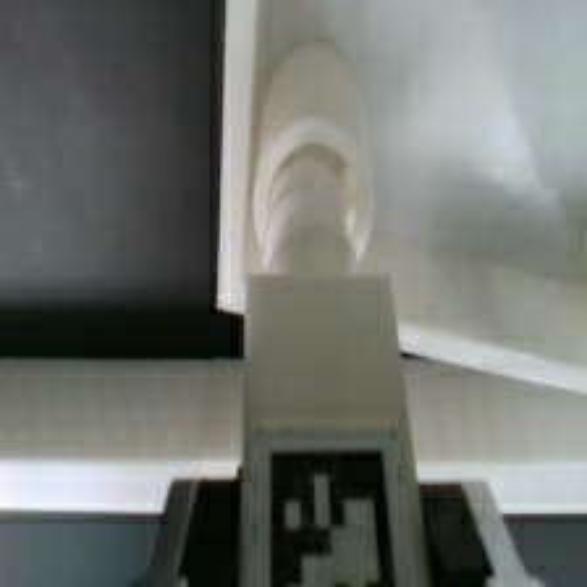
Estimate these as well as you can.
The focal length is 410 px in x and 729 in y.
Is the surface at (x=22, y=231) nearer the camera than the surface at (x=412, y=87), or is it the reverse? The surface at (x=412, y=87)
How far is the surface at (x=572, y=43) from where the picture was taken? 4.8 inches
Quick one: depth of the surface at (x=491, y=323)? 5.4 inches
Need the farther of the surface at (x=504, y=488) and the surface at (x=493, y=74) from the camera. The surface at (x=504, y=488)
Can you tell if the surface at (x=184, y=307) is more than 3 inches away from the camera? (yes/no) Yes
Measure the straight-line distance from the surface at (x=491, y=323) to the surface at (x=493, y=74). 1.8 inches
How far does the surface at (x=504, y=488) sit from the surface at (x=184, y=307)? 5.2 inches
